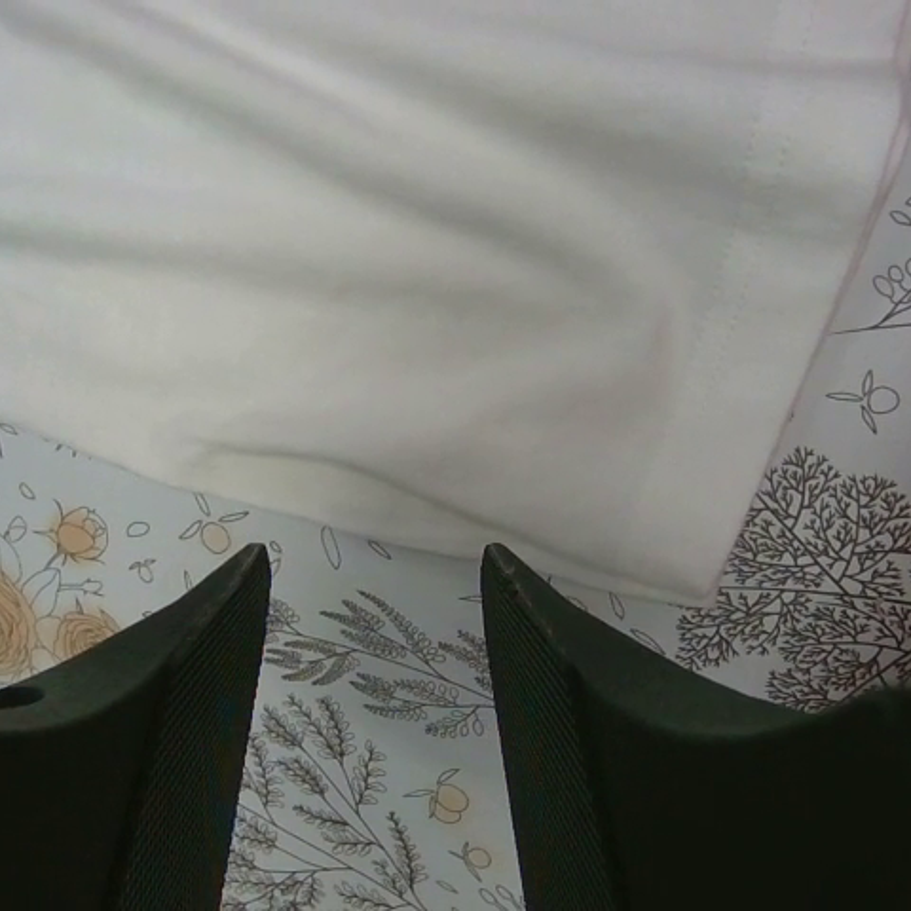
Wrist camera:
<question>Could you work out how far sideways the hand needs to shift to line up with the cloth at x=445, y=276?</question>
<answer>The left/right displacement of the cloth relative to the tool tip is 1.6 cm right.</answer>
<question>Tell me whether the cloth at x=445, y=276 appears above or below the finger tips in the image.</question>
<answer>The cloth at x=445, y=276 appears above the finger tips in the image.</answer>
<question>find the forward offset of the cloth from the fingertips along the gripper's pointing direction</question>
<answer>Only counting the approach direction, the cloth is forward of the fingertip plane by 6.3 cm.</answer>
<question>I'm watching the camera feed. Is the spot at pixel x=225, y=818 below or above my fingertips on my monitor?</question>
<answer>In the image, the spot at pixel x=225, y=818 is below the fingertips.</answer>
